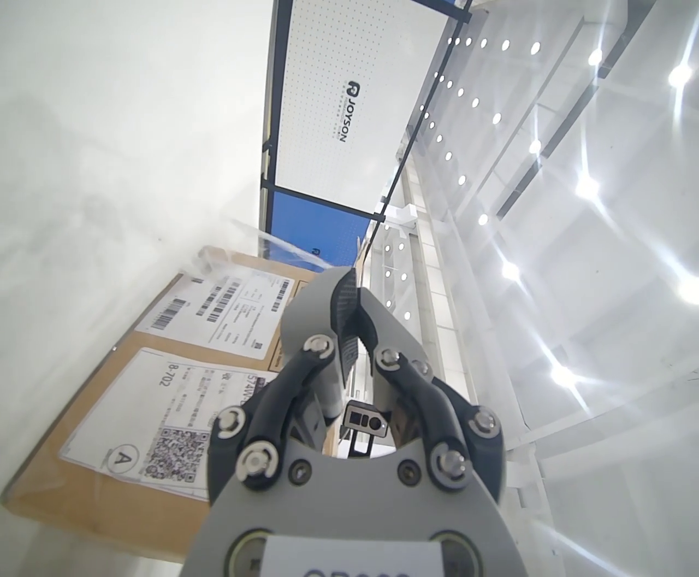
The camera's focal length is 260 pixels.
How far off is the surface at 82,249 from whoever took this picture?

133 mm.

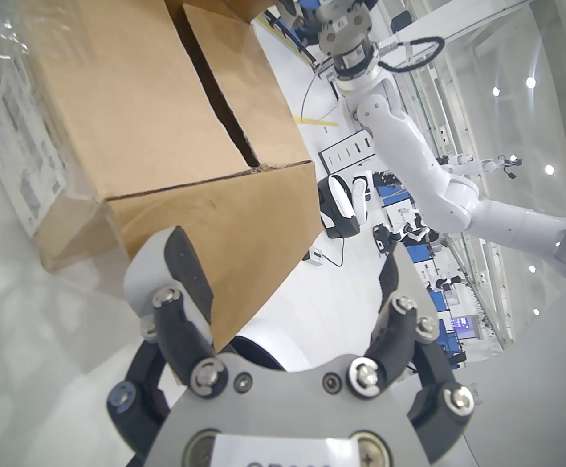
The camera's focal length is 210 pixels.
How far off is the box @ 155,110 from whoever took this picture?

129 mm.

